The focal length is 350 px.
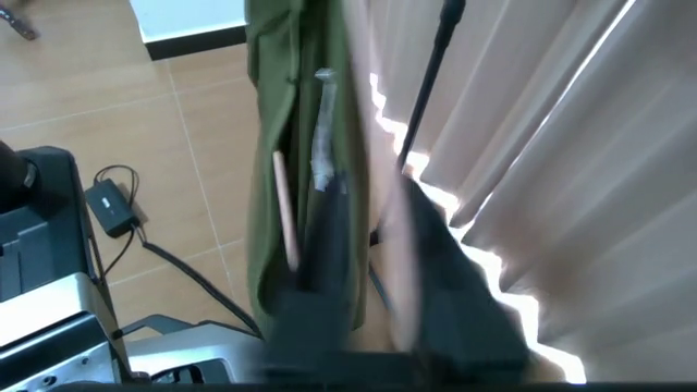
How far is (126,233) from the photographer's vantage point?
1.163 meters

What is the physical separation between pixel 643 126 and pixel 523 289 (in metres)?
0.610

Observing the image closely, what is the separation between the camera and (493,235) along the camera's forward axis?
3.434ft

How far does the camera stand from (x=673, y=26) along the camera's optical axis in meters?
0.485

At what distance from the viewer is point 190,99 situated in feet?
4.808

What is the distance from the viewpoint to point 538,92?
719 mm

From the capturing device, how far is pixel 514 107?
78.8cm

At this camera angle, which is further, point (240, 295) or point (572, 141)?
point (240, 295)

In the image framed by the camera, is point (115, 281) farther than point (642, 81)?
Yes

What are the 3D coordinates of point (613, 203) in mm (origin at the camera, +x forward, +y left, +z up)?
(686, -522, -13)

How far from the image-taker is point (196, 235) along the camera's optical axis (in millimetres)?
1165

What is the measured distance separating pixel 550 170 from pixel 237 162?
3.313 ft

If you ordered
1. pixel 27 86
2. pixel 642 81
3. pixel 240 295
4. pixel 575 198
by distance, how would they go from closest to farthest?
pixel 642 81 < pixel 575 198 < pixel 240 295 < pixel 27 86

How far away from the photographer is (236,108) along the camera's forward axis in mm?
1449

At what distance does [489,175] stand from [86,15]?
80.78 inches

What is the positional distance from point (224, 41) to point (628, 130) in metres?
1.616

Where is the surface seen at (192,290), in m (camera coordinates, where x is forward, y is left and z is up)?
(1.081, 0.477, -0.288)

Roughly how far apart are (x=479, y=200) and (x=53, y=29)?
2092 mm

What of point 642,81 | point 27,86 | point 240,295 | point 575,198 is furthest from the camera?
point 27,86

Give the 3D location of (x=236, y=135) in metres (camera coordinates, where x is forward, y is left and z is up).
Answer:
(1.379, 0.432, 0.238)

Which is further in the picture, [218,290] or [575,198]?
[218,290]

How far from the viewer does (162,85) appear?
4.941 feet

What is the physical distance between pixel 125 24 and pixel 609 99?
6.623ft
